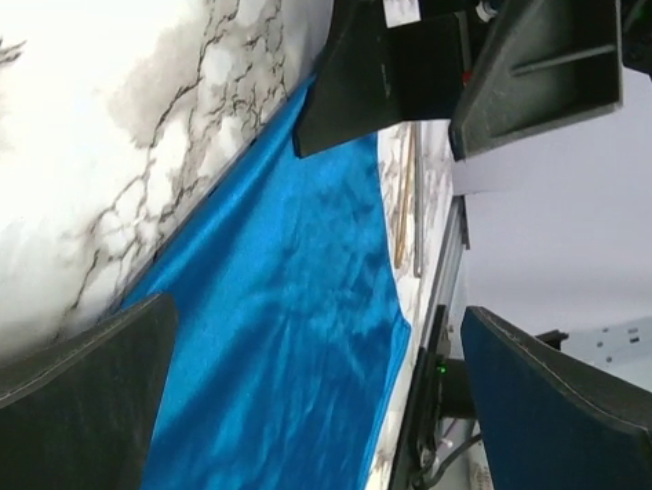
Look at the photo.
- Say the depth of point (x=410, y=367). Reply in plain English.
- Close to 488 mm.
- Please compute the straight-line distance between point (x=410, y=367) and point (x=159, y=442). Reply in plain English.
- 355 mm
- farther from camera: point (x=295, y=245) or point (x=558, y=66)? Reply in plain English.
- Point (x=295, y=245) sits farther back.
